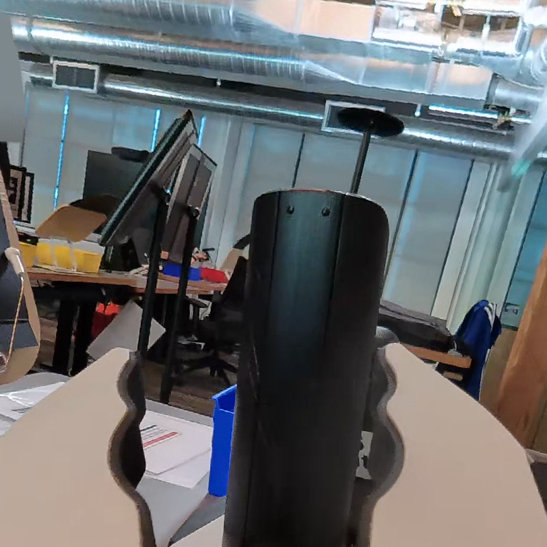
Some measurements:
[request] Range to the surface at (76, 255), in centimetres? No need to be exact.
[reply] 293
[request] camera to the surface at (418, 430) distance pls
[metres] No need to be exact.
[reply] 0.10
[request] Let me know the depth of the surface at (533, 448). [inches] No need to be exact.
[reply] 160
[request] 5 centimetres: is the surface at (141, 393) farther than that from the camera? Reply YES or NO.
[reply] YES.
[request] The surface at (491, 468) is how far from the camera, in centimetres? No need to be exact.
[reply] 9
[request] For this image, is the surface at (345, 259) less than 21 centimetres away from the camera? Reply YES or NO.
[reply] YES.
